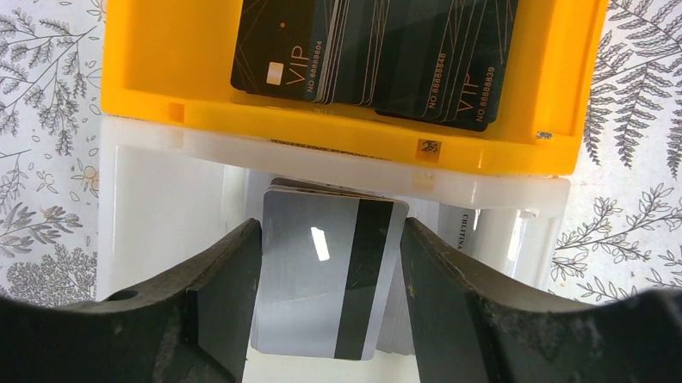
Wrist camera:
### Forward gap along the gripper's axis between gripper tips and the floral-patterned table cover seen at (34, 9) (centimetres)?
16.0 centimetres or so.

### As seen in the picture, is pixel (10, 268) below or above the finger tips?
Pixel (10, 268) appears below the finger tips in the picture.

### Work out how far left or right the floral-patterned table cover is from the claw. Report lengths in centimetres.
Approximately 19.6 centimetres to the left.

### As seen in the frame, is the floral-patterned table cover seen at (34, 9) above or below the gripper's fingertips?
The floral-patterned table cover seen at (34, 9) appears above the gripper's fingertips in the frame.

